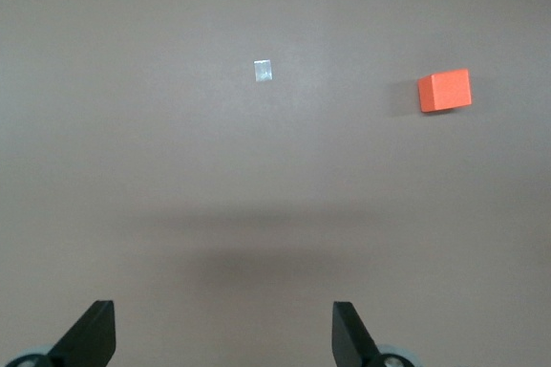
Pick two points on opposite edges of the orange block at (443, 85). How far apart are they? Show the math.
Actual span ≈ 4.8 cm
Edge pixels: (442, 73), (447, 108)
Span in the image = √((447 - 442)² + (108 - 73)²) = 35 px
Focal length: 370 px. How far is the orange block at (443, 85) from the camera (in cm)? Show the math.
Distance = focal length · actual span / span in the image = 370 · 4.8 / 35 = 50.7 cm
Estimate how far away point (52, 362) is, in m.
0.109
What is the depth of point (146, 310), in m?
0.596
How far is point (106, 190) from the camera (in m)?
0.582
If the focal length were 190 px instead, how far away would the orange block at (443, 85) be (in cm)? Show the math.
Distance = focal length · actual span / span in the image = 190 · 4.8 / 35 = 26.1 cm
